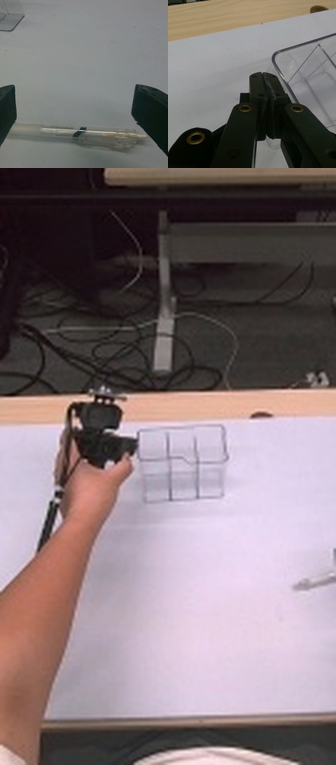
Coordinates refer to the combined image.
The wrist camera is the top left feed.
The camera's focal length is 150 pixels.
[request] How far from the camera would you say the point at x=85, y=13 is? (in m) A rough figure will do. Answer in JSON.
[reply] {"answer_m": 0.29}
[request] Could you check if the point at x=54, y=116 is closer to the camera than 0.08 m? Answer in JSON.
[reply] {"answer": false}
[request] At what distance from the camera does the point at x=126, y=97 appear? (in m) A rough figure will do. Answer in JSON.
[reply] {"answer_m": 0.18}
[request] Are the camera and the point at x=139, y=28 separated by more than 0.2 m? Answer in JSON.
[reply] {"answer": true}
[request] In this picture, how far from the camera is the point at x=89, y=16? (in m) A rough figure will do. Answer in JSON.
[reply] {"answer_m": 0.28}
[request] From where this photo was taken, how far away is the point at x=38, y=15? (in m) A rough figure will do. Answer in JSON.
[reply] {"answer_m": 0.29}
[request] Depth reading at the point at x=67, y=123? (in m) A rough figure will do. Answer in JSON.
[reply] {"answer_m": 0.16}
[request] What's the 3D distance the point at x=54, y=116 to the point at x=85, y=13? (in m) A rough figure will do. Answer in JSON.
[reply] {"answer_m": 0.21}
